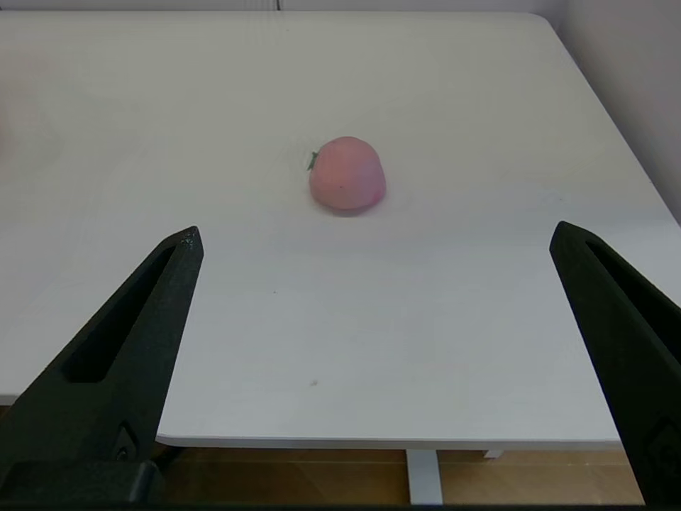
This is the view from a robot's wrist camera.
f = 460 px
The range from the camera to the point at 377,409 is 29.7cm.
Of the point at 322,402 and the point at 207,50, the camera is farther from the point at 207,50.
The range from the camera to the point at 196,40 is 62.6cm.
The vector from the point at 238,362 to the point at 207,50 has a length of 46.2cm.
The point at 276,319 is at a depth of 34.1cm.
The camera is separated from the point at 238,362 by 31.8cm.
